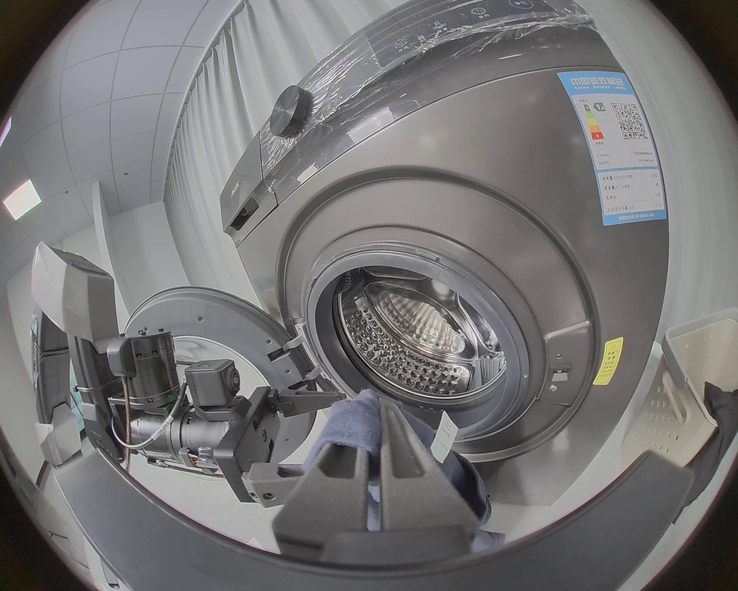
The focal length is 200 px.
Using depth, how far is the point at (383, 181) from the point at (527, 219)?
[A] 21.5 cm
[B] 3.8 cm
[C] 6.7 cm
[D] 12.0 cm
[D]

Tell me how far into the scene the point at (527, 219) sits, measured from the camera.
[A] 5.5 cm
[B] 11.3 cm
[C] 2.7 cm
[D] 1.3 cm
[B]

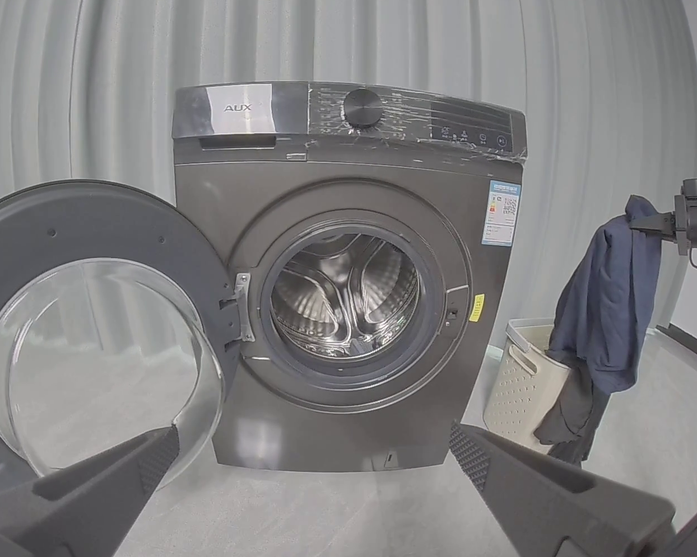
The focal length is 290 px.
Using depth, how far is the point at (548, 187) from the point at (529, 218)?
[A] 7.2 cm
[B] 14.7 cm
[B]

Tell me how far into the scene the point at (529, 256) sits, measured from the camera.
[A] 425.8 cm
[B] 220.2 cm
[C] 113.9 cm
[C]

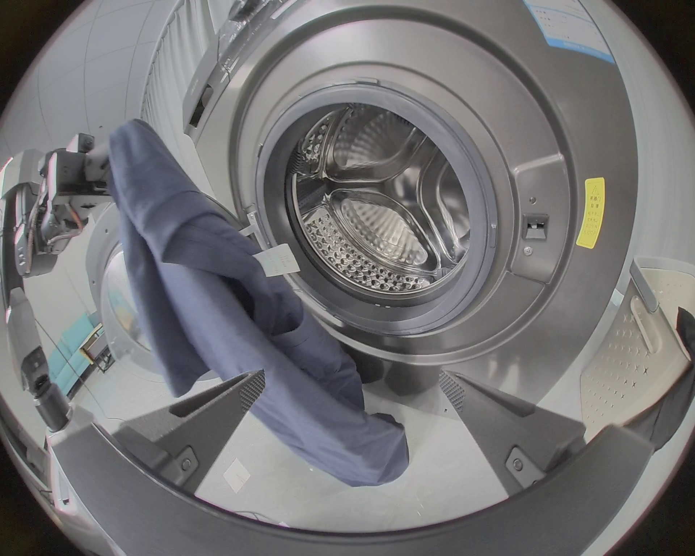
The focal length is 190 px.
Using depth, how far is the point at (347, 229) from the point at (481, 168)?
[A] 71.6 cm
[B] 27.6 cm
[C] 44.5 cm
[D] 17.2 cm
[C]

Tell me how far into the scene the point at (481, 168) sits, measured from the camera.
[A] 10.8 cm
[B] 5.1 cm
[A]

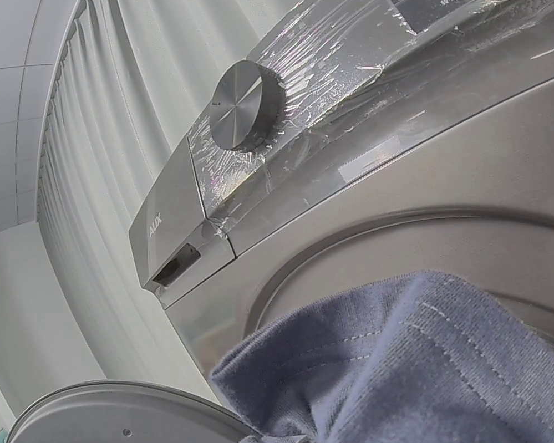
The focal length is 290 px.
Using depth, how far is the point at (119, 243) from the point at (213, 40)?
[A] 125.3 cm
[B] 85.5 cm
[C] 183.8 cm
[A]

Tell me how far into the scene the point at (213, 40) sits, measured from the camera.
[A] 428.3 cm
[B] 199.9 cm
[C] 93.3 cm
[C]

